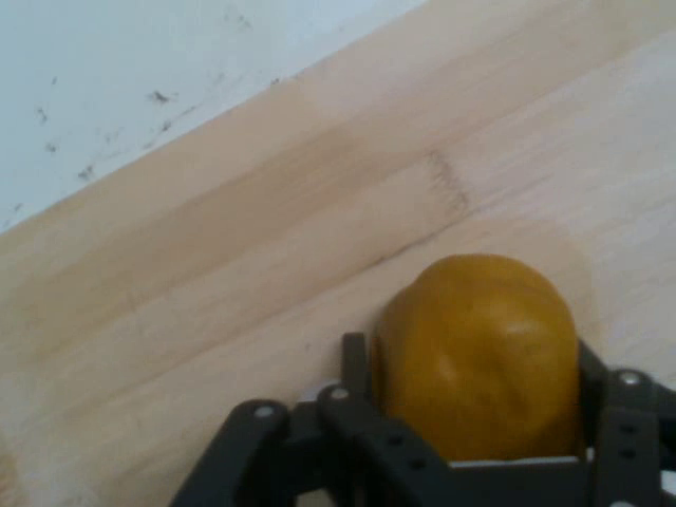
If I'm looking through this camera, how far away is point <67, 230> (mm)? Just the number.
216

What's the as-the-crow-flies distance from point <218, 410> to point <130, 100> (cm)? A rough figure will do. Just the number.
11

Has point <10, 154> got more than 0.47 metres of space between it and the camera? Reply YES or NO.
NO

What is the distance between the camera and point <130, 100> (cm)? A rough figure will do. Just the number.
22

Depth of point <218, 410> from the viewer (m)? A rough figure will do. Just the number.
0.21

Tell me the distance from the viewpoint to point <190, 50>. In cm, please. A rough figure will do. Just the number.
22

